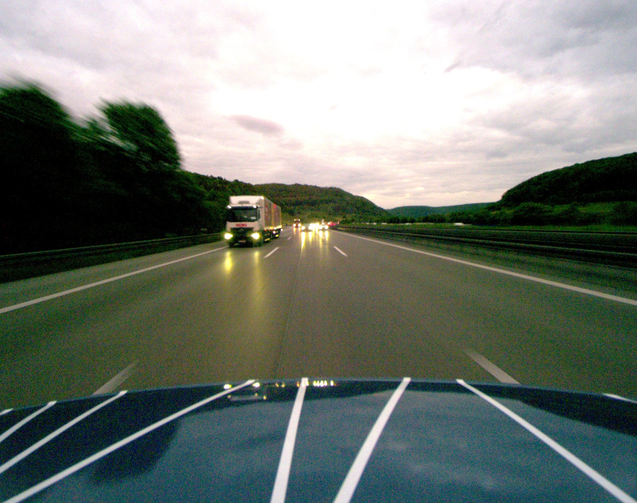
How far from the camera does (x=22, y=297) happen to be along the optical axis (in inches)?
288

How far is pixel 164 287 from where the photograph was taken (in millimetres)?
8288

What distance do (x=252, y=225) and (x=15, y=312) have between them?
49.3ft

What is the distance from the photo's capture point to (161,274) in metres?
10.5

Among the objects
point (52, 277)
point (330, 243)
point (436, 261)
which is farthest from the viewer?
point (330, 243)

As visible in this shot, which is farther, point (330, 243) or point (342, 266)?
point (330, 243)

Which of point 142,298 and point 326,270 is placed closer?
point 142,298

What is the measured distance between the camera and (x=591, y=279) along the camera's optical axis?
28.7 feet

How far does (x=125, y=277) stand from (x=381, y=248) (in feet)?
46.8

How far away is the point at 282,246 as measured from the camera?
71.5 ft

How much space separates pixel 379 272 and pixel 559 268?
6129mm

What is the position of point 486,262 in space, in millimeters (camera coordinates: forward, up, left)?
(12639, -398, -6730)

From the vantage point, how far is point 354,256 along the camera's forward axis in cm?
1523

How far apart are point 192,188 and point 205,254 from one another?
753 inches

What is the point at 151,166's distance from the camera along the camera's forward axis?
78.1ft

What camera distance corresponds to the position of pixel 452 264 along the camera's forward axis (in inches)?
481

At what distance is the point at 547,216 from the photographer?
75.2 metres

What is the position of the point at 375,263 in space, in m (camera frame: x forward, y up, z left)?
(12.62, -0.47, -2.31)

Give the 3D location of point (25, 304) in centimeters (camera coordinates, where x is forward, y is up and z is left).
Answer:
(665, -120, 664)

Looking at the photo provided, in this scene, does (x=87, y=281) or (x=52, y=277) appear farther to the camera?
(x=52, y=277)

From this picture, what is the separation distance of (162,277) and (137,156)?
773 inches

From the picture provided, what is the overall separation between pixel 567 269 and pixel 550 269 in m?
1.67

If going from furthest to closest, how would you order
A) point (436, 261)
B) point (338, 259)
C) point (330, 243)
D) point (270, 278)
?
1. point (330, 243)
2. point (338, 259)
3. point (436, 261)
4. point (270, 278)
